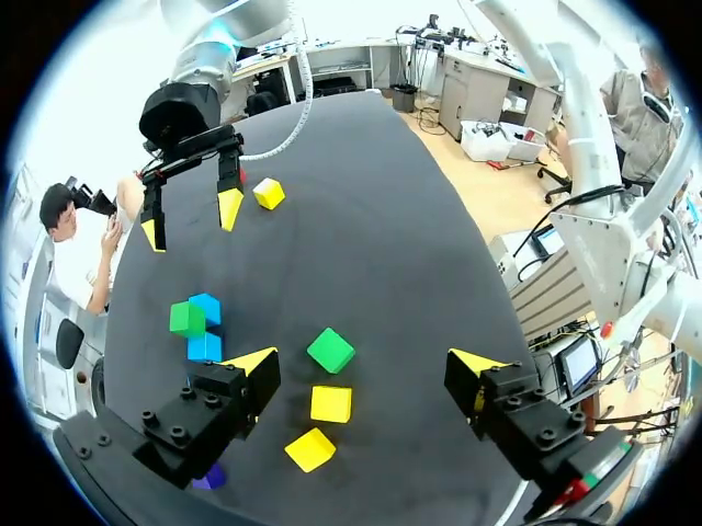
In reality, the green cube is 3.6 cm wide.
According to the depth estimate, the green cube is 19.0 cm from the camera.
